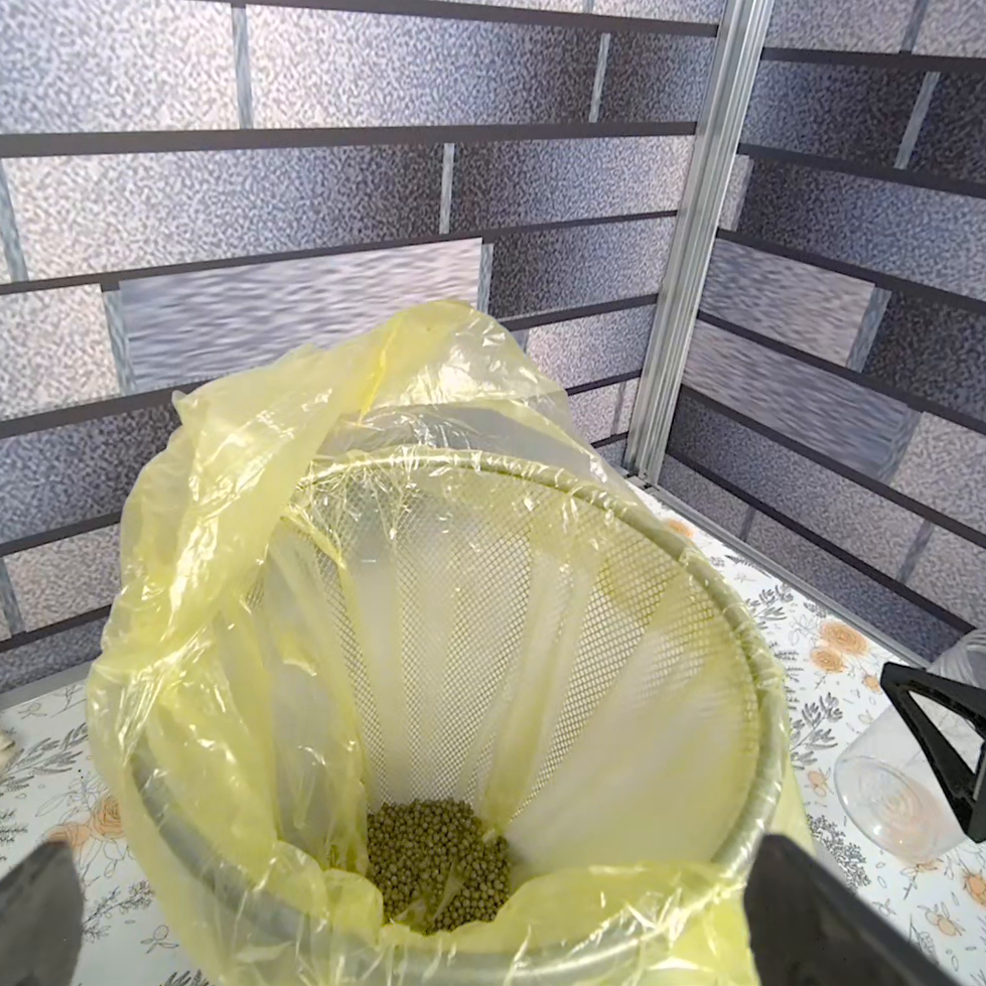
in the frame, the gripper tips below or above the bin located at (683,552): below
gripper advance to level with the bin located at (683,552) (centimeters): 18.8
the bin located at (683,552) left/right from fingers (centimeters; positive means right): +12.1
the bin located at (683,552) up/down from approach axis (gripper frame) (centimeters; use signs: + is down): +7.1
